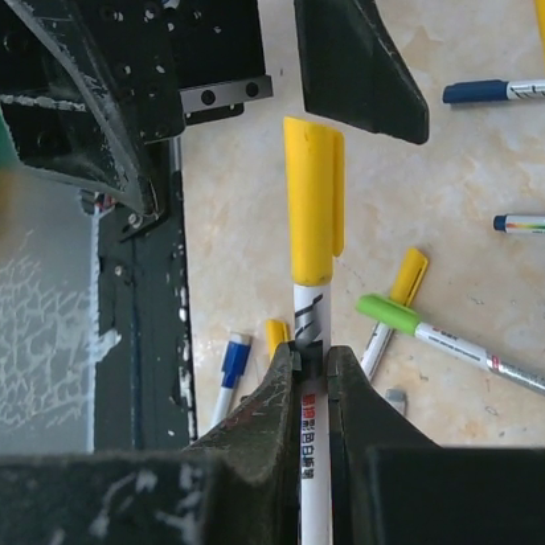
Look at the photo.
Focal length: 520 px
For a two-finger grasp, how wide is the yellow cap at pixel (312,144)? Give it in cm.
1.4 cm.

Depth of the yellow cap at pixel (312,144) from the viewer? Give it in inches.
4.8 in.

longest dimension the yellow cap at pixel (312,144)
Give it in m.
0.040 m.

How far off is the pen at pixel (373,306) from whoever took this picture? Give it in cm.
30.8 cm.

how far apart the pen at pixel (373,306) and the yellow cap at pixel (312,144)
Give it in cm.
19.4 cm.

